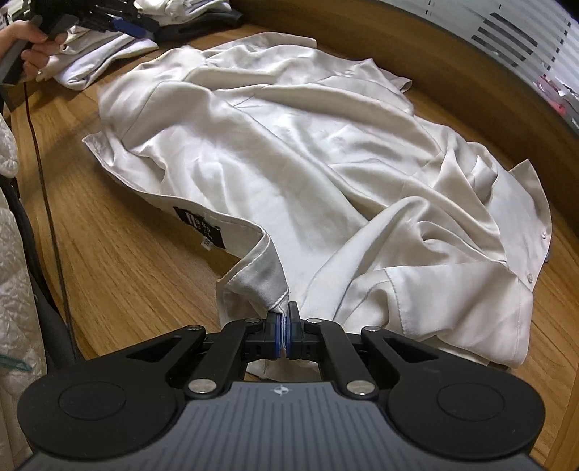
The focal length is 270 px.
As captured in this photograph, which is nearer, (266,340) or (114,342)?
(266,340)

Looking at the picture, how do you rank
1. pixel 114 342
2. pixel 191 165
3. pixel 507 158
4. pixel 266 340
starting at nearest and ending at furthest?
pixel 266 340 → pixel 114 342 → pixel 191 165 → pixel 507 158

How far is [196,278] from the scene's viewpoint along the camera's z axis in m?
0.19

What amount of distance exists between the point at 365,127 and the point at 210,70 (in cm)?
21.2

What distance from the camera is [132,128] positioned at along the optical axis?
230mm

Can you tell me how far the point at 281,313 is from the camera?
11.8cm

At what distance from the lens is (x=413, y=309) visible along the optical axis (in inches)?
5.84

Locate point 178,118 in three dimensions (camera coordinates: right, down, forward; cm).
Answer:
(-11.5, -13.2, 23.7)

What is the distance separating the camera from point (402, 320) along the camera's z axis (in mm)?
145

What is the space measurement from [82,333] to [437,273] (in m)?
0.28

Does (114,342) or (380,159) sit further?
(380,159)

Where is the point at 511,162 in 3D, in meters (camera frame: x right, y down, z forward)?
(0.340, -0.130, 0.291)

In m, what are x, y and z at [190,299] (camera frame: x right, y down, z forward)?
(-0.072, 0.038, 0.183)

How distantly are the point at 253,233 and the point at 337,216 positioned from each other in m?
0.09

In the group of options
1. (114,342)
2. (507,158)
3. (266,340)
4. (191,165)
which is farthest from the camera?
(507,158)

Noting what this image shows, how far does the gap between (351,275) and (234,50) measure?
37.4cm

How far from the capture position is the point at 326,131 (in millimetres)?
252

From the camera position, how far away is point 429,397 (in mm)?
49

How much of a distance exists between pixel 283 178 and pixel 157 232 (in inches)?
4.53

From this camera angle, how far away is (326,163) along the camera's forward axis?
0.24 m

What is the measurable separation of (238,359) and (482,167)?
0.31 meters

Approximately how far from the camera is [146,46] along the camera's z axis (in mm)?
357
